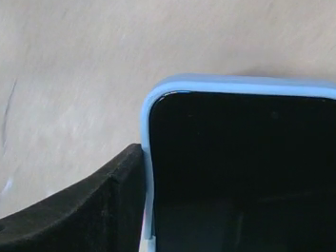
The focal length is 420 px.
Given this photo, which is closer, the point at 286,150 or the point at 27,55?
the point at 286,150

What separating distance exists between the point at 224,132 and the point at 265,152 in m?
0.02

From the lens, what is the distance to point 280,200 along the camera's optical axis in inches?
5.58

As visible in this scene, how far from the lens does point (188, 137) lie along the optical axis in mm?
139

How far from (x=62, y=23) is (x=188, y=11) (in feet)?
0.19

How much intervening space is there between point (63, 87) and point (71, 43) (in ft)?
0.07

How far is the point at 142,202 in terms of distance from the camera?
0.14 metres

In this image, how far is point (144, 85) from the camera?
0.652 feet

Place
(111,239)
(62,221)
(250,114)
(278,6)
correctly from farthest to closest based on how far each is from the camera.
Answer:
1. (278,6)
2. (250,114)
3. (111,239)
4. (62,221)

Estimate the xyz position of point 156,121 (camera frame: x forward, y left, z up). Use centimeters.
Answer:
(13.8, 0.3, 0.2)

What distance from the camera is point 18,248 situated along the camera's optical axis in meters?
0.07

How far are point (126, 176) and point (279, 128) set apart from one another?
0.05m

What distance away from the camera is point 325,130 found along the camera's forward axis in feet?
0.43

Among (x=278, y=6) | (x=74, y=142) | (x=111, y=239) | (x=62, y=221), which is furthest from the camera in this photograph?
(x=74, y=142)

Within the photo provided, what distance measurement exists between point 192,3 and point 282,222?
107 millimetres

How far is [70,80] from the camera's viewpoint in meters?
0.20

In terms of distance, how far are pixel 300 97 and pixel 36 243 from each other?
0.287 ft

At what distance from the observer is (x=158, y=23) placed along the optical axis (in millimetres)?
196

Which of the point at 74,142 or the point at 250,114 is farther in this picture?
the point at 74,142

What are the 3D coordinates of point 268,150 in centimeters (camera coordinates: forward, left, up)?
(13.6, -3.4, -0.8)

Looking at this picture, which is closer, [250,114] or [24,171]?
[250,114]

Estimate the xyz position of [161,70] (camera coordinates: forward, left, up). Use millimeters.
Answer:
(197, 2, 26)

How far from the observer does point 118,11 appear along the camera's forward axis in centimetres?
19.9
